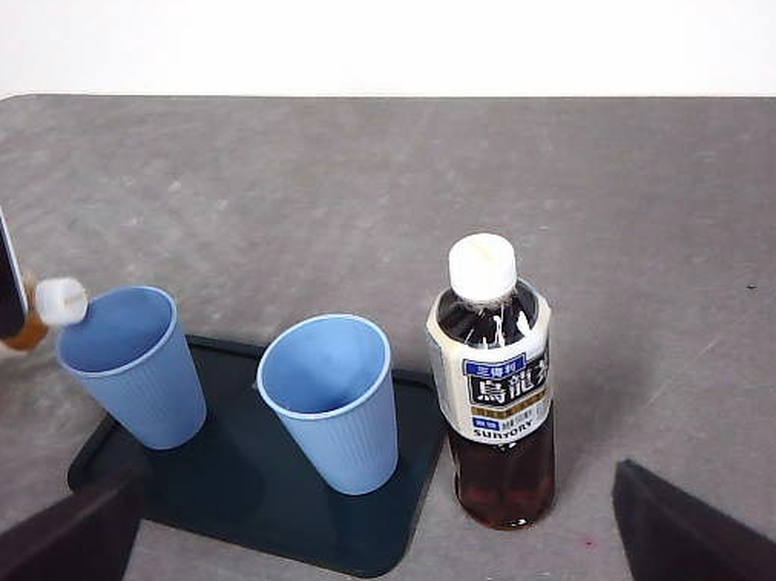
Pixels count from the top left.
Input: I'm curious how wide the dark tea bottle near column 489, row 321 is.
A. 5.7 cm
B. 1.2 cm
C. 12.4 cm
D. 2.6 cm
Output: A. 5.7 cm
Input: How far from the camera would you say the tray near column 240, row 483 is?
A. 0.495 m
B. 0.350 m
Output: A. 0.495 m
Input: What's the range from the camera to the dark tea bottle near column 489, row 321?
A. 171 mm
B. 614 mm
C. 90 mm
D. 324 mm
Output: D. 324 mm
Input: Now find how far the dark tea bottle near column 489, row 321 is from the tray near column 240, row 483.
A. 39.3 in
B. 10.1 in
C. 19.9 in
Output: B. 10.1 in
